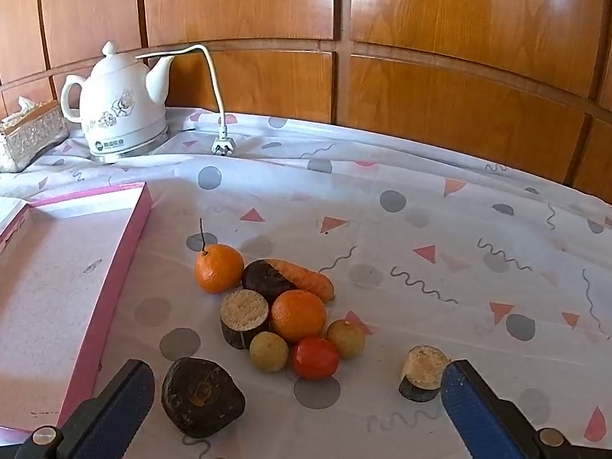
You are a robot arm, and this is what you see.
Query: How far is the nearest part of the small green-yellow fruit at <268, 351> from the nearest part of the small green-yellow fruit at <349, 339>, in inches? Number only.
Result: 1.2
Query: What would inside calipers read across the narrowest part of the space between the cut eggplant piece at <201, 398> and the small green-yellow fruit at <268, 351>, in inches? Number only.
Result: 1.0
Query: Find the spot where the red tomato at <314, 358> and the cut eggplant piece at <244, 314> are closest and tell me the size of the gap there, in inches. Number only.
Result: 1.0
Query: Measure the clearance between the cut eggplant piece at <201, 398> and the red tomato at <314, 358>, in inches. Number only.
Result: 1.6
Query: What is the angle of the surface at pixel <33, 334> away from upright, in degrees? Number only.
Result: 88
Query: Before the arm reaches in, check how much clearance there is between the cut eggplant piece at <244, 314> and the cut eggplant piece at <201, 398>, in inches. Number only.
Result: 1.2
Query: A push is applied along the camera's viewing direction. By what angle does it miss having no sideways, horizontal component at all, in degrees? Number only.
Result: 54
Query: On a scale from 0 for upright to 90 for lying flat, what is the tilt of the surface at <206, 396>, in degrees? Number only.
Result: 75
